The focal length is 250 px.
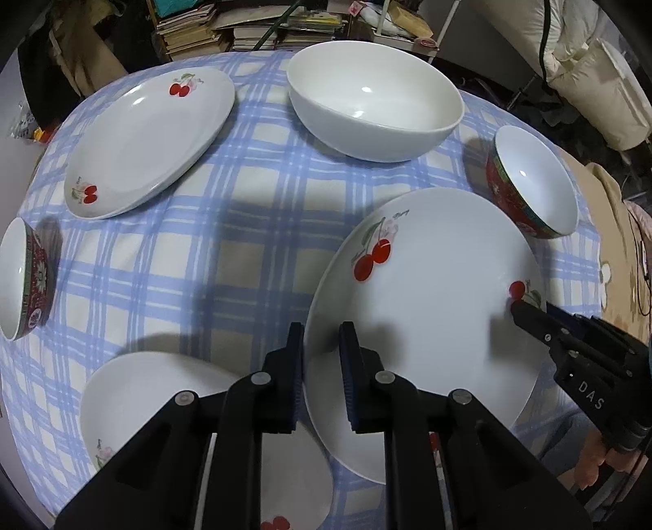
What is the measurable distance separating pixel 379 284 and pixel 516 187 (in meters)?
0.129

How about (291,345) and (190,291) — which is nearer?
(291,345)

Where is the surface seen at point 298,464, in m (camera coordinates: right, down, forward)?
(-0.014, 0.117, 0.113)

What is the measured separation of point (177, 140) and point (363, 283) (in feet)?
0.645

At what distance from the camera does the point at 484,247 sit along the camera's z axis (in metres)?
0.151

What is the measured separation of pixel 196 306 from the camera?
14.5 cm

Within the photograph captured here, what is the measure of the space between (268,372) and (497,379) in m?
0.170

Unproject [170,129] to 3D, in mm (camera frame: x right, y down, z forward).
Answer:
(-144, -128, 179)

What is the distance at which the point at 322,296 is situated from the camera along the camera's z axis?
118 mm

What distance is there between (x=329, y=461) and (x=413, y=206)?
0.171 m

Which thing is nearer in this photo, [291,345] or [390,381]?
[390,381]

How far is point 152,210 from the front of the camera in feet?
0.509

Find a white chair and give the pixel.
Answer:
(590, 73)

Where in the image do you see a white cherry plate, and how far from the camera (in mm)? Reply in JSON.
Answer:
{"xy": [431, 309], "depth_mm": 152}

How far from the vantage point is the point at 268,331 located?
0.148 metres

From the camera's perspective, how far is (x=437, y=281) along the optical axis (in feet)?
0.503

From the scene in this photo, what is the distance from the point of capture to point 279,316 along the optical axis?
0.150m

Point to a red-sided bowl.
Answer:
[534,183]

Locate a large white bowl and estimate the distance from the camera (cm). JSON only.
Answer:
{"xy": [375, 106], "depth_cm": 19.8}

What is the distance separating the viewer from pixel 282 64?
207mm

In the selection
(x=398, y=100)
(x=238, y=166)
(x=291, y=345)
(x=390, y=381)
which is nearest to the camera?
(x=390, y=381)

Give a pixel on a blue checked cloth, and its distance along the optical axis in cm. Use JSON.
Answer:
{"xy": [253, 228], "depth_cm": 16.0}
